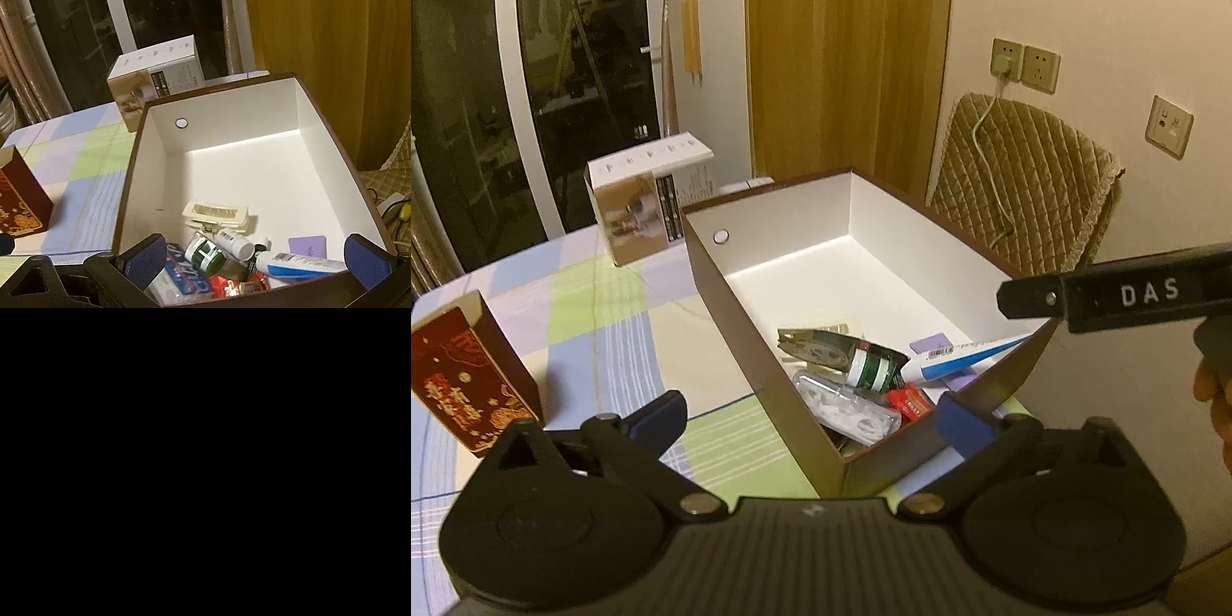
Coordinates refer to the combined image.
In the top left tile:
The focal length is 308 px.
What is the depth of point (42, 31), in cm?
148.2
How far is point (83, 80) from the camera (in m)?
1.84
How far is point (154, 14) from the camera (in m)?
1.68
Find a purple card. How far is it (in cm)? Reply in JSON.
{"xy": [309, 245], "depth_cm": 37.4}
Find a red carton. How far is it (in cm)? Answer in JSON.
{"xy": [6, 193], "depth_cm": 38.0}
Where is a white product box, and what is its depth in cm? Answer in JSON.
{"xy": [155, 77], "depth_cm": 56.0}
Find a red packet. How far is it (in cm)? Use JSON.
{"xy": [238, 285], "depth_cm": 29.2}
